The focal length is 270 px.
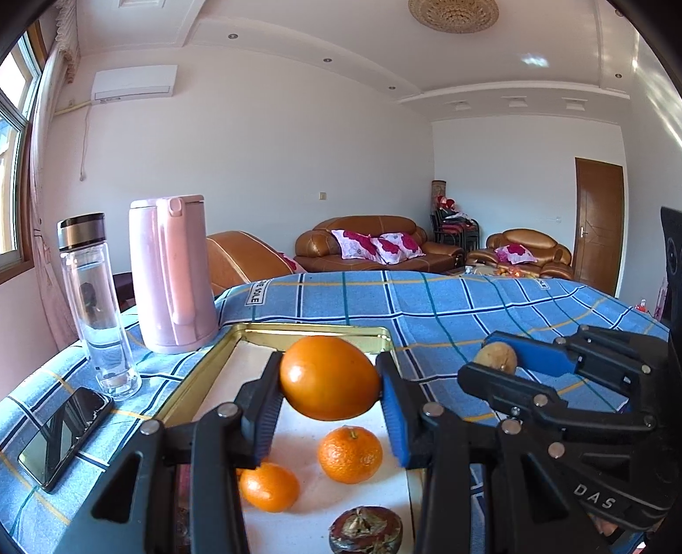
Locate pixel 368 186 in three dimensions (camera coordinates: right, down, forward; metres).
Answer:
(0.378, -1.218, 3.454)

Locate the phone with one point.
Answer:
(65, 436)

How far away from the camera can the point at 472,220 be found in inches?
154.70

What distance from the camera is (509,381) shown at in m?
0.098

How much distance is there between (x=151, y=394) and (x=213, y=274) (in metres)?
1.308

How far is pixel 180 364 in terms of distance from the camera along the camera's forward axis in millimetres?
297

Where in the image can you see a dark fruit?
[366,533]

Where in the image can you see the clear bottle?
(95,305)

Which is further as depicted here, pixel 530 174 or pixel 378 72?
pixel 530 174

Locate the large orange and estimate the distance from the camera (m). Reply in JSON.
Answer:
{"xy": [329, 377], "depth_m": 0.092}

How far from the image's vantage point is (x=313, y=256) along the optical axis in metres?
2.672

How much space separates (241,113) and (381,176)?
6.909 ft

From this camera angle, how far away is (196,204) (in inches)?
13.32

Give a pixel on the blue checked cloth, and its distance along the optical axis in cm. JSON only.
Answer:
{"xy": [469, 307], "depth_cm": 45.1}

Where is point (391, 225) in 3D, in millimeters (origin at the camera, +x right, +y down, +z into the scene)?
(668, -681, 3425)

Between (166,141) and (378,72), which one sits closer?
(166,141)

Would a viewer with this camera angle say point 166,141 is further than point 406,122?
No

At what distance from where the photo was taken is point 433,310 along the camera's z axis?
0.448m

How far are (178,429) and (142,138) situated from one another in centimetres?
259.6

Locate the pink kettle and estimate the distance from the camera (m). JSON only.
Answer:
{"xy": [170, 272], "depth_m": 0.270}

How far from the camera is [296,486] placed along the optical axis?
5.23 inches

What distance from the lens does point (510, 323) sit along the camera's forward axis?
0.415 meters

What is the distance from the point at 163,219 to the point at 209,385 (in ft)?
0.650
